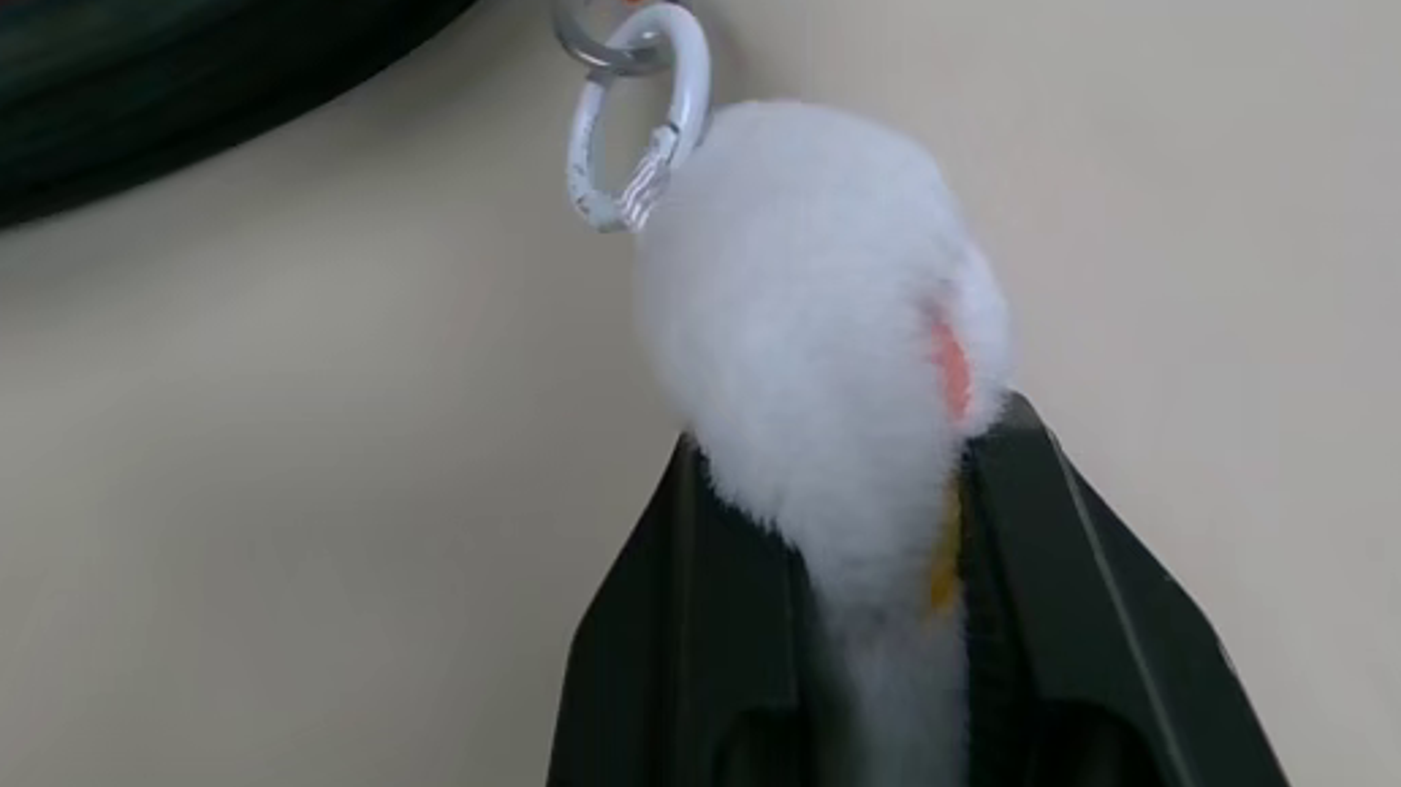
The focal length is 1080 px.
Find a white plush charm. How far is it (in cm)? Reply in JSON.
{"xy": [826, 332], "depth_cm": 6.9}
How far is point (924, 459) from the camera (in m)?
0.069
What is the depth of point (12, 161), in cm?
12.3
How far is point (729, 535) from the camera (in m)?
0.066
